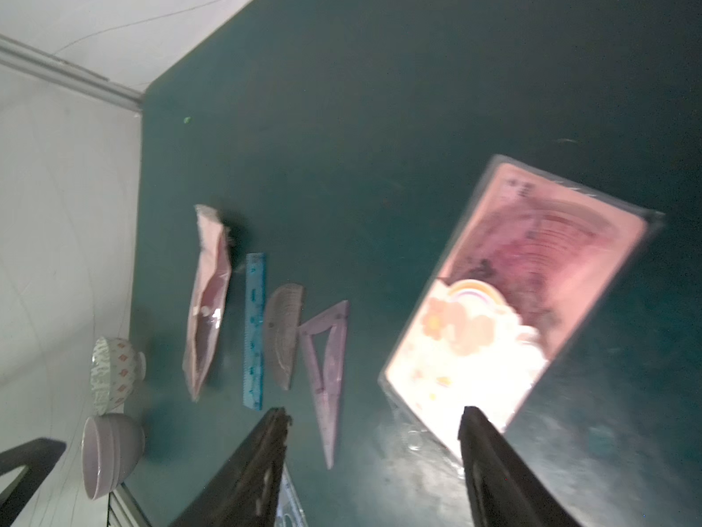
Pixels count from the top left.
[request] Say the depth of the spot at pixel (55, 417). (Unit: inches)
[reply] Approximately 22.1in
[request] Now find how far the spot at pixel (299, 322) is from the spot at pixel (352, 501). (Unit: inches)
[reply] Approximately 5.7in
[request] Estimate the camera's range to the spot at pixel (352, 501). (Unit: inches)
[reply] Approximately 9.6in
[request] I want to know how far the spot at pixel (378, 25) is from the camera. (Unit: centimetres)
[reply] Approximately 25.7cm
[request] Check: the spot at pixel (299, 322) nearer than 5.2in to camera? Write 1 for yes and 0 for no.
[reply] 0
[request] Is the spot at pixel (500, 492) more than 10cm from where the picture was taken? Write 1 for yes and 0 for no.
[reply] 0
